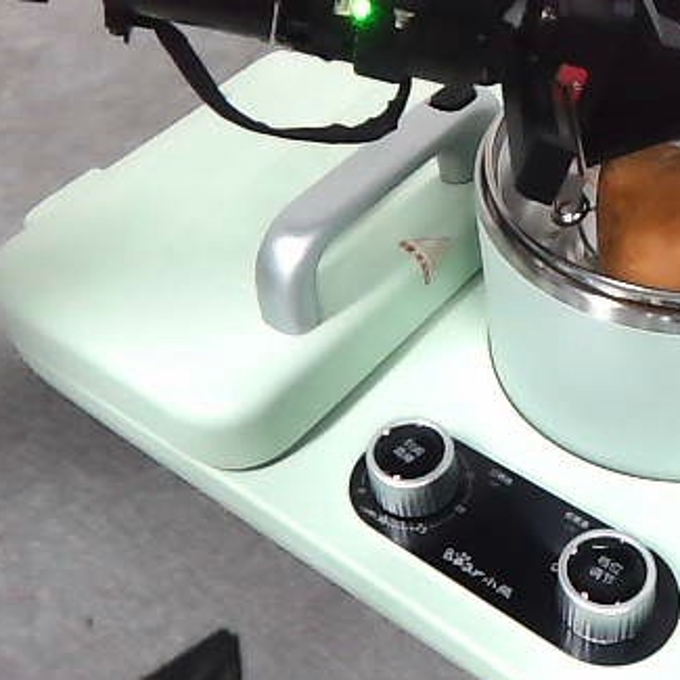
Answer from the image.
The orange-brown potato lies ahead of the gripper tips, along the gripper axis, by 0.232 m.
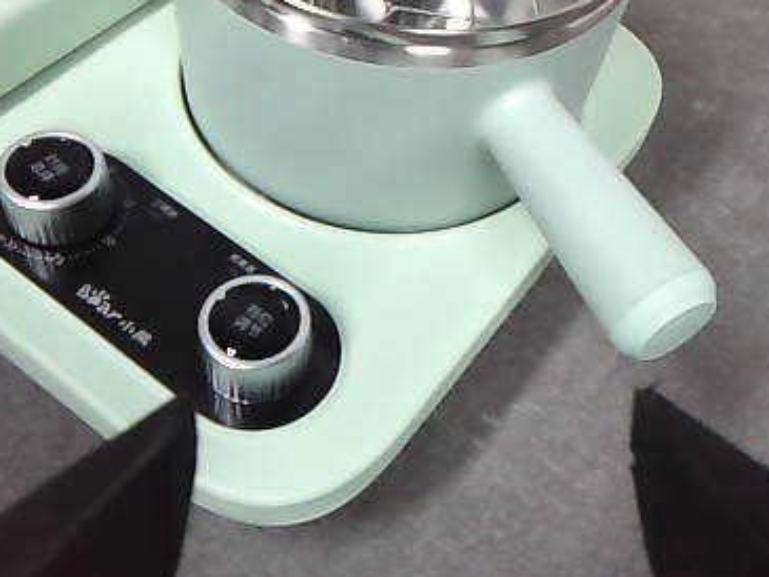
The control knobs at pixel 255,333 lies ahead of the gripper tips, along the gripper axis, by 0.140 m.
